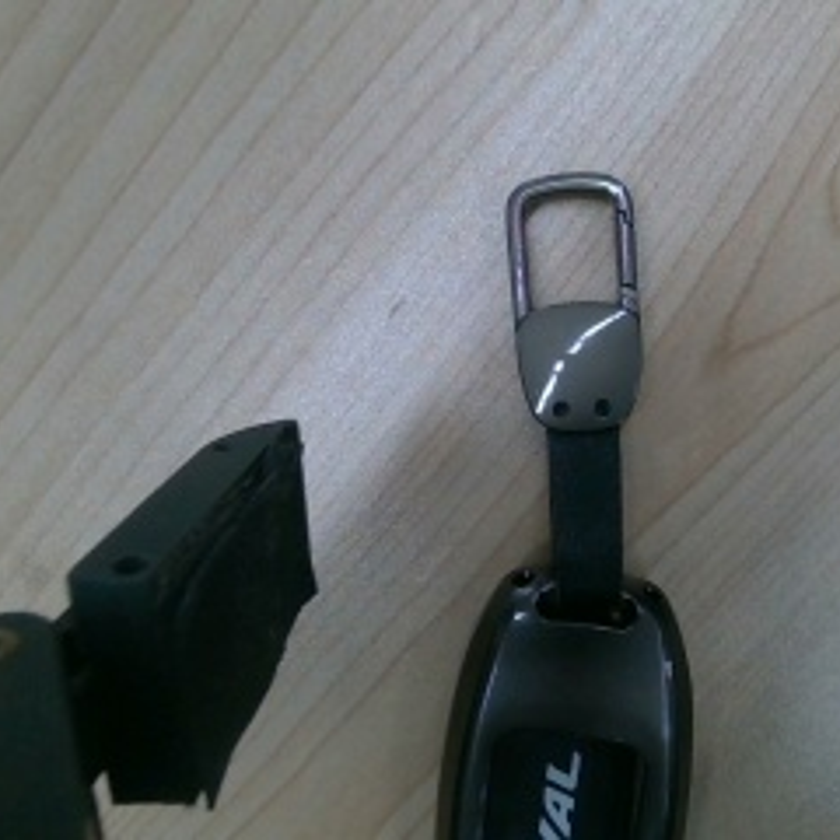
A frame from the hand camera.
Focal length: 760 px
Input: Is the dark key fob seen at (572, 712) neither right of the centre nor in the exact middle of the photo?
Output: no
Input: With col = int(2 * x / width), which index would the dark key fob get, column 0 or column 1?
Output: column 1
